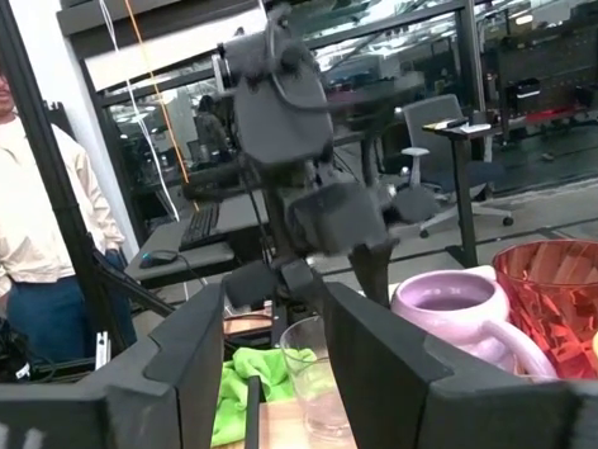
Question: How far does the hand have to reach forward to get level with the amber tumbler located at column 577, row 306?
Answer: Roughly 15.2 cm.

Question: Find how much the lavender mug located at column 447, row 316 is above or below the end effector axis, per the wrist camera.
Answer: Jog 10.9 cm down.

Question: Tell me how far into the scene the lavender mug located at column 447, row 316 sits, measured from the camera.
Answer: It's 29.8 cm away.

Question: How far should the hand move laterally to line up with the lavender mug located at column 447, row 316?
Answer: Close to 14.1 cm right.

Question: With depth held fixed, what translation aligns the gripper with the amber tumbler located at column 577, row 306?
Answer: 22.5 cm right and 9.5 cm down, then it's aligned.

